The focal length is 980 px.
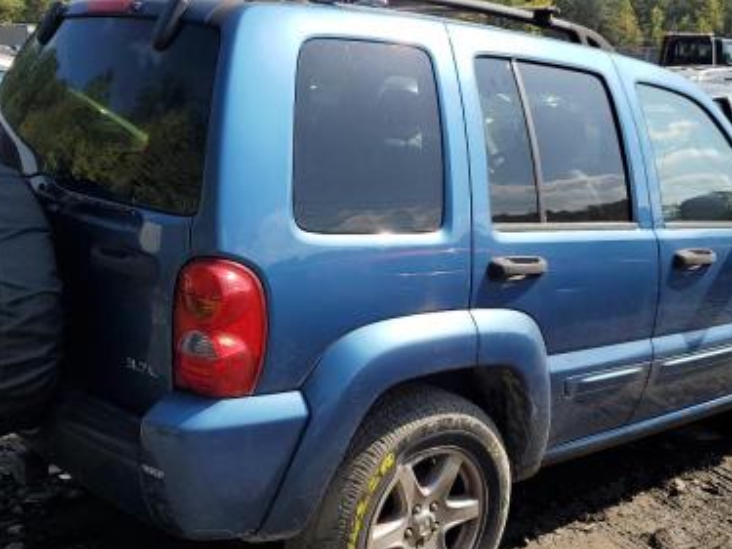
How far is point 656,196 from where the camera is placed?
3.72 metres

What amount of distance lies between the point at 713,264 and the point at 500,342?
135 cm

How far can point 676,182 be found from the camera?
385 cm

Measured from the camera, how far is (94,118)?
302 centimetres

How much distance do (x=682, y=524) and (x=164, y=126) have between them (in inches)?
107

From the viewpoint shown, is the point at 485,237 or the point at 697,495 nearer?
the point at 485,237

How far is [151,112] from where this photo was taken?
2.81 m

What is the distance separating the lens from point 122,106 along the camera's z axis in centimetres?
291

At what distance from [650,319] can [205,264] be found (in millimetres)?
1889

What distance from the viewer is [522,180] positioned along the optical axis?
324cm

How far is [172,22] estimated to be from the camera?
9.14ft

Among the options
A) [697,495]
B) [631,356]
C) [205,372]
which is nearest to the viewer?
[205,372]

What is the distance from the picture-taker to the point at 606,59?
3702 millimetres

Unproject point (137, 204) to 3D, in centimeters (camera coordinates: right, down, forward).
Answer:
(-64, -20, 277)

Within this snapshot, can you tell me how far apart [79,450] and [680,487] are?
9.16 ft

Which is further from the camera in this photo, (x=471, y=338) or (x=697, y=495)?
(x=697, y=495)

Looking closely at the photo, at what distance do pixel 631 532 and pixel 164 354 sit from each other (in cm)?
225

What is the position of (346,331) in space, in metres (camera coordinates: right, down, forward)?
(-0.05, 0.16, 2.70)

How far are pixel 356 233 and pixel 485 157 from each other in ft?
1.94

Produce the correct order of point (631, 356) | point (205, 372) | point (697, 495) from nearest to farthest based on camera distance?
point (205, 372) < point (631, 356) < point (697, 495)

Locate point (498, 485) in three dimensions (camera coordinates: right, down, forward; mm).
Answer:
(434, 689, 3163)

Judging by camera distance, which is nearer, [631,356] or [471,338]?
[471,338]

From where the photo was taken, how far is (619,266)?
348cm
